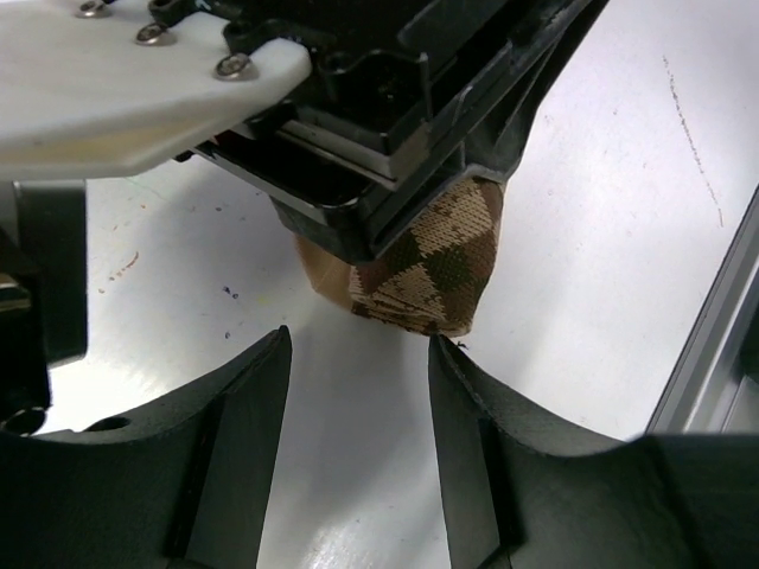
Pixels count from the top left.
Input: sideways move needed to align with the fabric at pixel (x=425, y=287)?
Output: right 21 mm
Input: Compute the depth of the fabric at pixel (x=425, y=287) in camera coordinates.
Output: 146 mm
